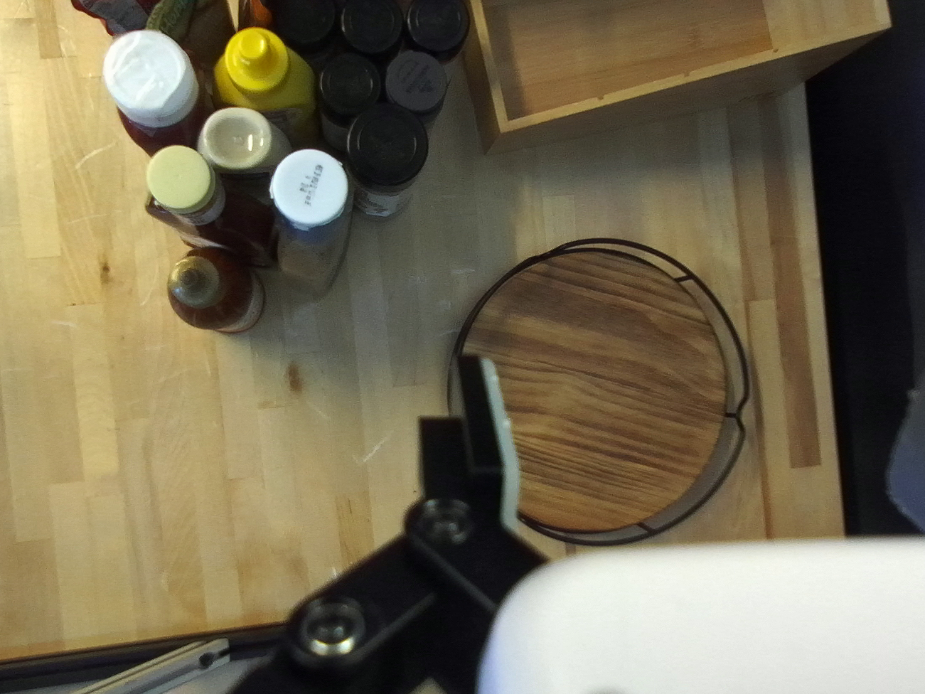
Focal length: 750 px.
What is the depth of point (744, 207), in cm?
64.4
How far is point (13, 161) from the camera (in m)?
0.596
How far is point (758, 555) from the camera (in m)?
0.079
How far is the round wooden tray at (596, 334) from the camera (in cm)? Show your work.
True size ~ 24.8 cm
Edge pixels: (560, 249), (667, 526)
Size in pixels = sqrt((667 - 560)**2 + (526 - 249)**2) = 297 px
Depth = focal length * true size / size in pixels = 750 * 24.8 / 297 = 62.6 cm
